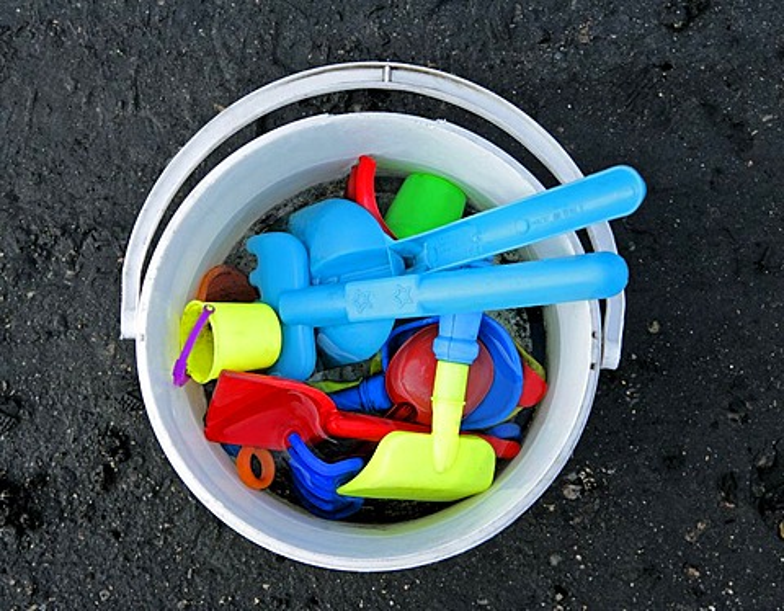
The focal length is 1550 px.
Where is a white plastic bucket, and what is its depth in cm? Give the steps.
Location: (293, 175)
Edges: (283, 82), (425, 562)
Apparent size = √((425 - 283)² + (562 - 82)²) = 501 px
Real size ≈ 32.6 cm
Distance from the camera = focal length × real size / apparent size = 1550 × 32.6 / 501 = 100.9 cm
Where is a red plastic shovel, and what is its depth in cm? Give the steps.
Location: (296, 414)
Edges: (211, 404), (518, 446)
Apparent size = √((518 - 211)² + (446 - 404)²) = 310 px
Real size ≈ 20.7 cm
Distance from the camera = focal length × real size / apparent size = 1550 × 20.7 / 310 = 103.5 cm
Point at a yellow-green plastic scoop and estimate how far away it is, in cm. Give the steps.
Location: (420, 471)
Edges: (338, 489), (494, 464)
Apparent size = √((494 - 338)² + (489 - 464)²) = 158 px
Real size ≈ 10.1 cm
Distance from the camera = focal length × real size / apparent size = 1550 × 10.1 / 158 = 99.1 cm
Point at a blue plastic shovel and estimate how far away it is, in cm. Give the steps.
Location: (445, 245)
Edges: (262, 288), (644, 187)
Apparent size = √((644 - 262)² + (288 - 187)²) = 395 px
Real size ≈ 25.3 cm
Distance from the camera = focal length × real size / apparent size = 1550 × 25.3 / 395 = 99.3 cm
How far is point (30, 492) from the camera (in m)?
1.129
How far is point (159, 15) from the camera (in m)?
1.149
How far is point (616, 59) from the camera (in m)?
1.149
